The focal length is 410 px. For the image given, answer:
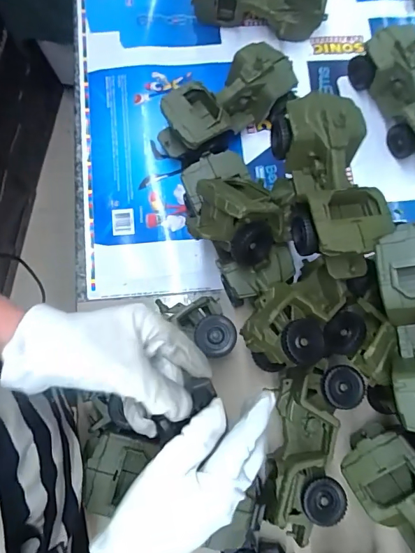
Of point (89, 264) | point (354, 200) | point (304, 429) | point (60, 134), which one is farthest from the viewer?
point (60, 134)

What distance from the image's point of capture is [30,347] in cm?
28.3

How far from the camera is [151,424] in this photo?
0.322 meters

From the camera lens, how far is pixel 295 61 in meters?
0.595

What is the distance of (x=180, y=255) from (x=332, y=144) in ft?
0.749

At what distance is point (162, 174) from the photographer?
54.7cm

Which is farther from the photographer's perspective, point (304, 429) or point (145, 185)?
point (145, 185)

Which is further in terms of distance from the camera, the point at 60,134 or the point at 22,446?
the point at 60,134

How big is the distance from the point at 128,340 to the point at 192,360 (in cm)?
5.9

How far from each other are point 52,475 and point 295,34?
615mm

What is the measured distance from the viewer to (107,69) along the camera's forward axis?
578 millimetres

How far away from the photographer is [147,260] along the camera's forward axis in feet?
1.730

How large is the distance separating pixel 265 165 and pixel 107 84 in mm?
247

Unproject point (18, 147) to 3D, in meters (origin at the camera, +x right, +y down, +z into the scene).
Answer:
(-0.510, -0.348, 1.109)

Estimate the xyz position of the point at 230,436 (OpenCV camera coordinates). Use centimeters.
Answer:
(1.7, 11.8, 30.2)

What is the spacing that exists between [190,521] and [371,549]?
0.979ft

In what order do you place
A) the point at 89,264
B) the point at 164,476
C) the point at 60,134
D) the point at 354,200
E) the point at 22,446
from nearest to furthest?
the point at 164,476 → the point at 22,446 → the point at 354,200 → the point at 89,264 → the point at 60,134

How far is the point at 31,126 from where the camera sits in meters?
1.134

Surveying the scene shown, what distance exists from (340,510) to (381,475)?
57mm

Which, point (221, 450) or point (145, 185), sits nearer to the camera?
point (221, 450)

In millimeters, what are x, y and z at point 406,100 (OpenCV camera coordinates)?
(259, -228, 534)

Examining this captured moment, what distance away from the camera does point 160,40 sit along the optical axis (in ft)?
1.965

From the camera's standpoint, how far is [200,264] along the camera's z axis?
53.3 centimetres
